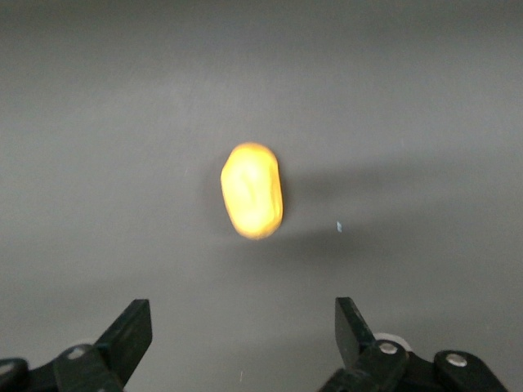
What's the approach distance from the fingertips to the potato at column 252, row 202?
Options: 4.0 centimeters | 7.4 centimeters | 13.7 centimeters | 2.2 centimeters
13.7 centimeters
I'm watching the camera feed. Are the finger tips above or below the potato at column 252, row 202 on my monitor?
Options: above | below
below
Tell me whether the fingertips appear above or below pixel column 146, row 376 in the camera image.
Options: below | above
above
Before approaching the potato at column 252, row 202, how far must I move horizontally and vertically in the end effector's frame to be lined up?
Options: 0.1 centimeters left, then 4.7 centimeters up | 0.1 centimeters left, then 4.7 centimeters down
0.1 centimeters left, then 4.7 centimeters up
